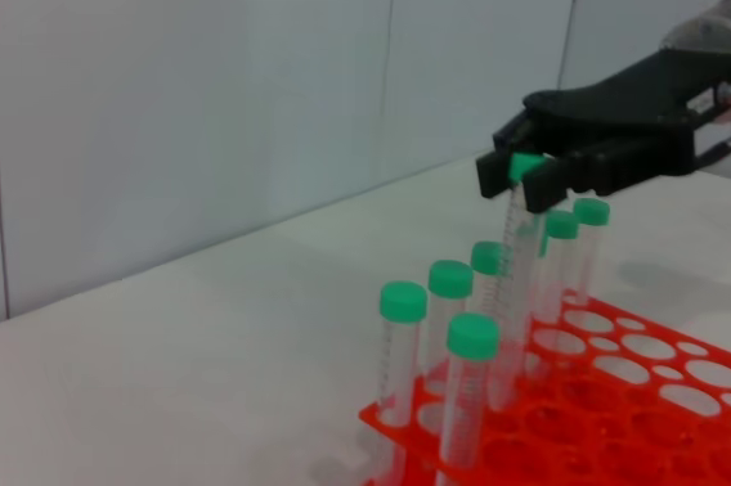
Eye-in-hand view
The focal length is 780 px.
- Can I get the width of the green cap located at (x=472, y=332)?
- About 0.8 in.
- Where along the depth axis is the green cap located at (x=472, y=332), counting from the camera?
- About 12.8 in.
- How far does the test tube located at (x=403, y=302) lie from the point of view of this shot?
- About 13.6 in.
